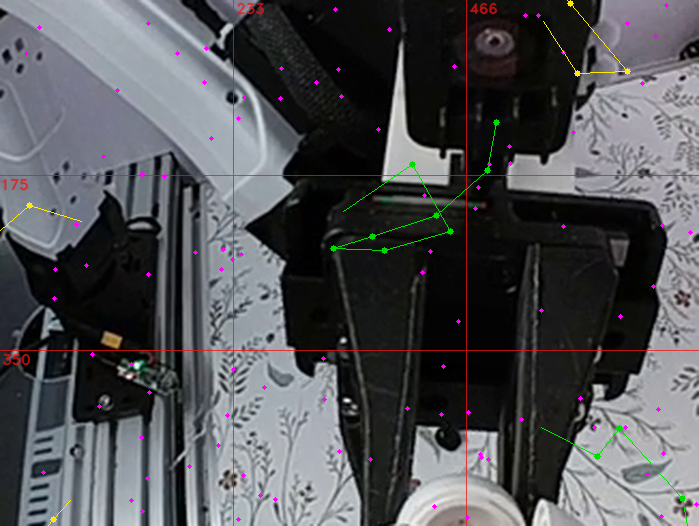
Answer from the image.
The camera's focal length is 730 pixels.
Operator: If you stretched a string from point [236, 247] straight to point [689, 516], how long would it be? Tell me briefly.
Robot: My estimate is 17.2 inches.
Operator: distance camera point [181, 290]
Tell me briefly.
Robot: The depth is 25.1 inches.
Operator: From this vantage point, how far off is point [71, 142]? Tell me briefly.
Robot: It's 17.3 inches away.
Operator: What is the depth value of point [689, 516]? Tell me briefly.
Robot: 16.4 inches or so.
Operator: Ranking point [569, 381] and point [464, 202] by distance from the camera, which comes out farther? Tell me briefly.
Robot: Point [464, 202] sits farther back.
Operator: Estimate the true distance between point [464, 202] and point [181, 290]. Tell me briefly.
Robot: Just about 19.3 inches.
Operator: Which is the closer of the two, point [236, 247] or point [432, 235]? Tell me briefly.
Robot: I'd say point [432, 235].
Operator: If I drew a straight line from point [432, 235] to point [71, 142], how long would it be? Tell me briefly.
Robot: approx 13.3 inches
